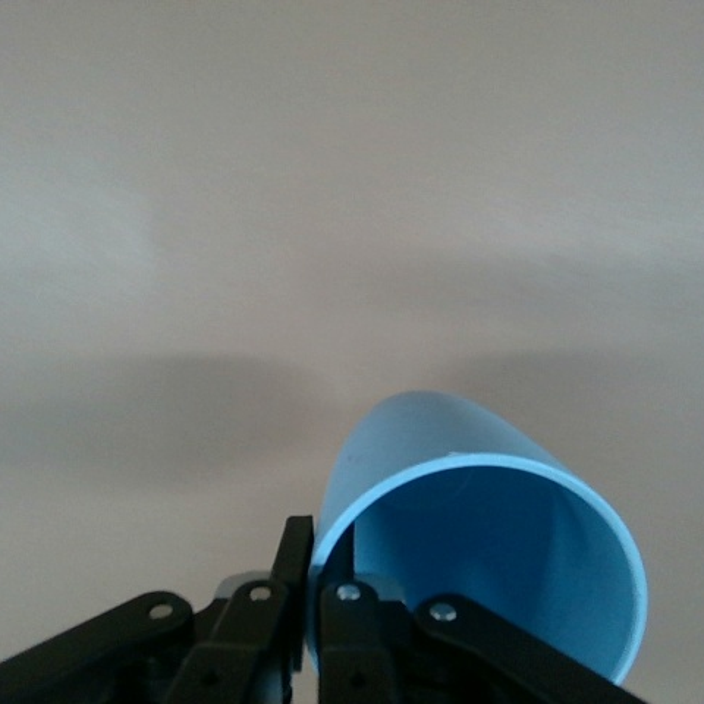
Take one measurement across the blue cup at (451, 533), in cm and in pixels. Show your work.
Actual size ≈ 7.4 cm
Endpoints: (318, 525), (636, 545)
Apparent size = √((636 − 318)² + (545 − 525)²) = 319 px
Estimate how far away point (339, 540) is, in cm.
14.1
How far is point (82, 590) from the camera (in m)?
0.325
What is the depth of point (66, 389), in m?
0.306
